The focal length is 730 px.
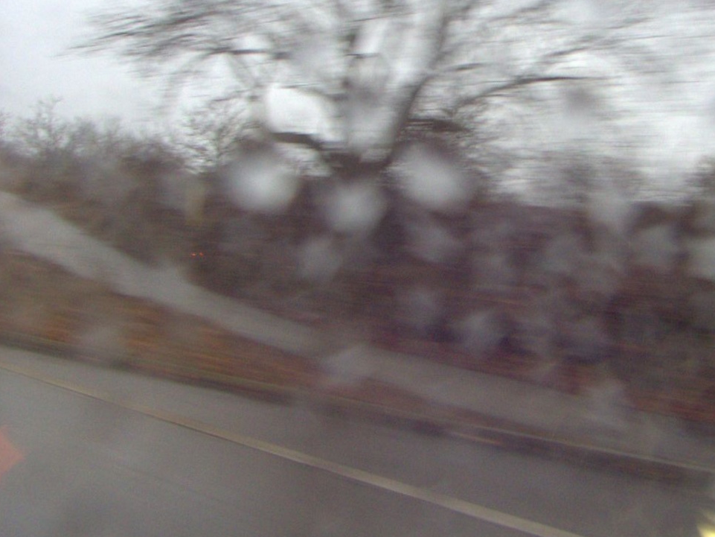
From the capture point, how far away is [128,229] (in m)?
18.6

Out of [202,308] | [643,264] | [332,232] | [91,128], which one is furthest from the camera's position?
[91,128]

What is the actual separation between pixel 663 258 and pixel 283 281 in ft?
23.7

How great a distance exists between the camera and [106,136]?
3423 cm

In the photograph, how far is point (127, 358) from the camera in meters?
10.0

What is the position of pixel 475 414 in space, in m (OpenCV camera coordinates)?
(1.38, 1.64, 8.45)

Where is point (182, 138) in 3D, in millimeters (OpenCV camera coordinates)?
(-12523, -9075, 55397)

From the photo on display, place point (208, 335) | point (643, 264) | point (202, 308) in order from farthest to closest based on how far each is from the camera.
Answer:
point (202, 308) → point (643, 264) → point (208, 335)

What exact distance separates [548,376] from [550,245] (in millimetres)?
4114

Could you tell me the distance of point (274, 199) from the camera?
17967mm

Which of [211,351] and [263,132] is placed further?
[263,132]

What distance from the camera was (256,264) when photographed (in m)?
15.2

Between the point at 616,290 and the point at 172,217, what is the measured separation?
11087 millimetres

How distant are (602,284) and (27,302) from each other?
9.01m

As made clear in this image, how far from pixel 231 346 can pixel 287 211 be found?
26.5 ft

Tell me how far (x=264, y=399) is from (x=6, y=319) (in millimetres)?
4771

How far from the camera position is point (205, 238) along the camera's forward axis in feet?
55.3

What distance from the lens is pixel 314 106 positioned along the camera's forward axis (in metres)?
15.5

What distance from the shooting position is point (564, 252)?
14548 mm

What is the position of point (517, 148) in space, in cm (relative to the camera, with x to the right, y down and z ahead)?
(277, -199, 1252)

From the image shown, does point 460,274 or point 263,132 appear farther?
point 263,132

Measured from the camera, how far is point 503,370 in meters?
11.2

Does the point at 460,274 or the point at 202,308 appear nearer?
the point at 202,308
